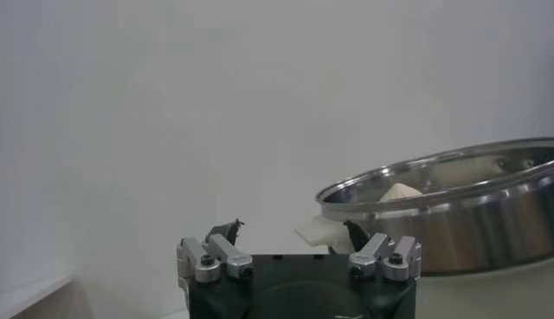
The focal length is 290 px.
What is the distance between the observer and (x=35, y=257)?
66.9 cm

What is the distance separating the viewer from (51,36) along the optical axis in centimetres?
63.4

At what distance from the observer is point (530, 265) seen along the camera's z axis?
239 millimetres

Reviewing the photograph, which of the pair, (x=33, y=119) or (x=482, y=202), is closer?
(x=482, y=202)

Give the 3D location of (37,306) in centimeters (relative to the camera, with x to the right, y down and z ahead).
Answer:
(-57.5, 34.7, 67.4)

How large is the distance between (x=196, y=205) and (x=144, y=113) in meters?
0.25

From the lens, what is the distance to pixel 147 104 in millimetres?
666

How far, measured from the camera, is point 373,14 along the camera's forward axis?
68.9cm

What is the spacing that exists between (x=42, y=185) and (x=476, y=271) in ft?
2.73

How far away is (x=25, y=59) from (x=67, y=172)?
0.27m

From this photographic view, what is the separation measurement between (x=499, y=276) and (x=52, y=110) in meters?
0.84

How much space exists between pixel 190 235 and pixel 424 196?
1.913 feet

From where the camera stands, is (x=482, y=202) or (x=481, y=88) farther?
(x=481, y=88)

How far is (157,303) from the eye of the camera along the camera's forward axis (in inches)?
27.69

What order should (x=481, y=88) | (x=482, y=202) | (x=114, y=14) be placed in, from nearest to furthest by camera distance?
(x=482, y=202), (x=114, y=14), (x=481, y=88)

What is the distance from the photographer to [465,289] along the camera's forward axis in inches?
9.91

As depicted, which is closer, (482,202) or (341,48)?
(482,202)

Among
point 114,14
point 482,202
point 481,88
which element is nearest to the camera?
point 482,202

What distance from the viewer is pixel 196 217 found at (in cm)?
69.6

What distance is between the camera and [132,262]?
0.69 metres

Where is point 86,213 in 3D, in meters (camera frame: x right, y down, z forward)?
(-0.458, 0.126, 0.672)

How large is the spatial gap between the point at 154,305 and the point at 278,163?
0.47 metres

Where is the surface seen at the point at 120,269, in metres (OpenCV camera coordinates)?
(-0.385, 0.264, 0.689)
